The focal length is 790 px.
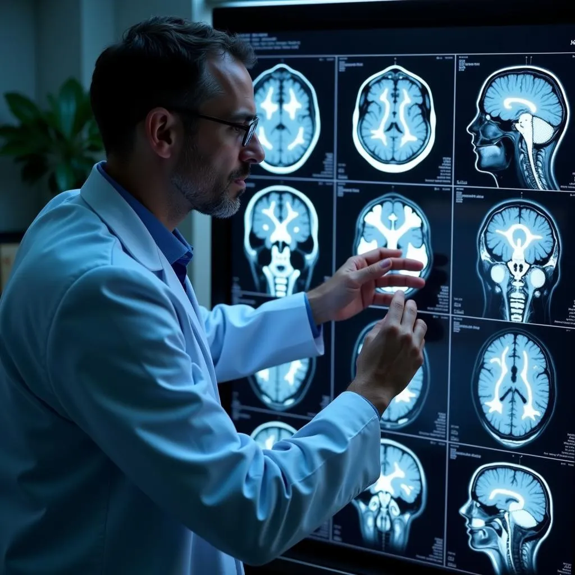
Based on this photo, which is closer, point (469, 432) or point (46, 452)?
point (46, 452)

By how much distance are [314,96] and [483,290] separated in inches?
20.7

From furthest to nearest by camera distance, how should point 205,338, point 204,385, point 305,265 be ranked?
point 305,265
point 205,338
point 204,385

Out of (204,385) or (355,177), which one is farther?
(355,177)

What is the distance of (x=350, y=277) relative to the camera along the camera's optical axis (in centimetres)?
143

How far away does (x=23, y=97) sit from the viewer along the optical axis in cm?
212

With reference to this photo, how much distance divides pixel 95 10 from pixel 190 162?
1109 millimetres

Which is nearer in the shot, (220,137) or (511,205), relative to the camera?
(220,137)

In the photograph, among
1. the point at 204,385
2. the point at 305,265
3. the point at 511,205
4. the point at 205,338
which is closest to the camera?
the point at 204,385

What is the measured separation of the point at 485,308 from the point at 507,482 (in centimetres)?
33

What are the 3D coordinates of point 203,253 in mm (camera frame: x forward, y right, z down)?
(1868, -199, -81)

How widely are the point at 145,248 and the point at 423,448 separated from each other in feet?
2.49

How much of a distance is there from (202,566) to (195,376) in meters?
0.32

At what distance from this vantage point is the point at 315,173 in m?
1.64

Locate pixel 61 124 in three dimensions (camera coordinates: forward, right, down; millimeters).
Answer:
(2086, -599, -432)

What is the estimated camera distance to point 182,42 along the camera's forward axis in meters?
1.12

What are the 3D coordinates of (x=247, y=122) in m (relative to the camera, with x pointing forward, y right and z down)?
(1.17, -0.06, -0.25)

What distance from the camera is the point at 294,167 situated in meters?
1.67

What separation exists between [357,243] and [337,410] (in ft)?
1.99

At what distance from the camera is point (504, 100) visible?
140 cm

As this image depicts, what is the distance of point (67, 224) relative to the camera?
111 centimetres

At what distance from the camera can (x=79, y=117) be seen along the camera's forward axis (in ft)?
6.81

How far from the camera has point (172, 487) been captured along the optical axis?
0.94 meters
